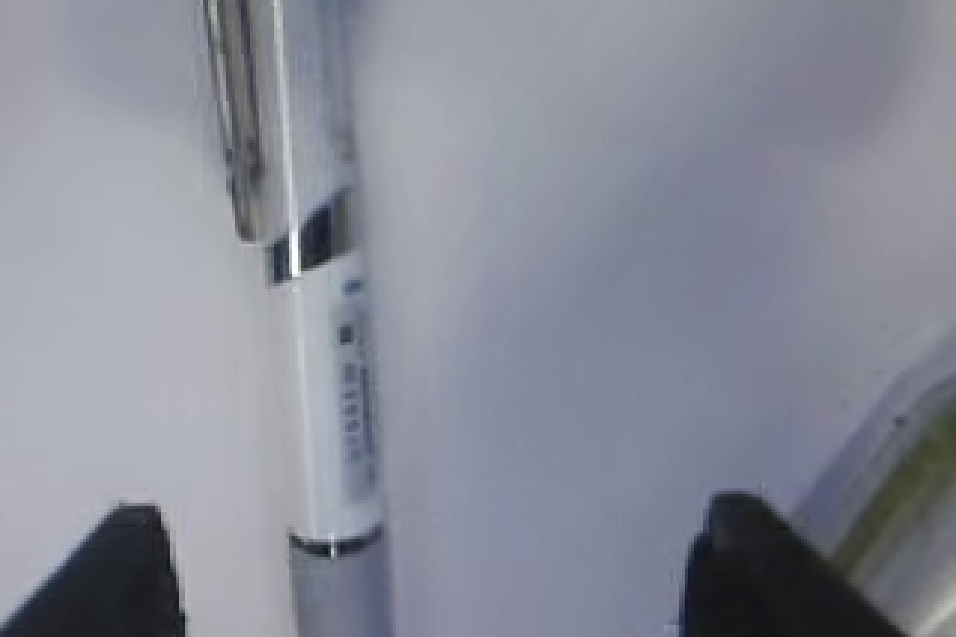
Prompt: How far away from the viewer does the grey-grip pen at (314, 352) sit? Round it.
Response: 0.17m

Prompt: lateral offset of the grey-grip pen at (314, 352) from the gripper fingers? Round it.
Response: left by 0.01m

